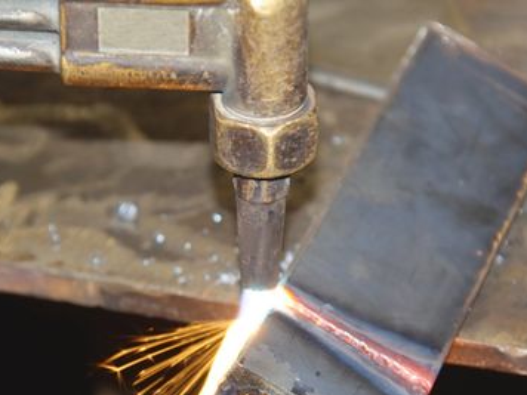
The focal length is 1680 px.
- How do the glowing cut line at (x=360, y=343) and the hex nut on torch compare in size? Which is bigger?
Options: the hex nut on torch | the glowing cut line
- the glowing cut line
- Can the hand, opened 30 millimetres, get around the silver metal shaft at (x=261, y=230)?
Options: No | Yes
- Yes
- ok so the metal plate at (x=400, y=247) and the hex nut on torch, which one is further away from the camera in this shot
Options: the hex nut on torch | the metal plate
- the metal plate
